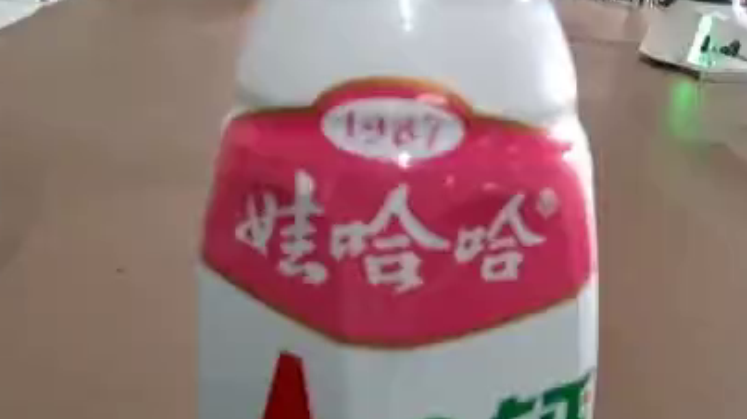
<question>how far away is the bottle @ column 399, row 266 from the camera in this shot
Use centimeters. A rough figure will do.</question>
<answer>8 cm</answer>
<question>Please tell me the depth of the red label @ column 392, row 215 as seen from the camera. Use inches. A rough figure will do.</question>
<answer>3 in</answer>
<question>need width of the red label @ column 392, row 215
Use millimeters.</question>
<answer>29 mm</answer>
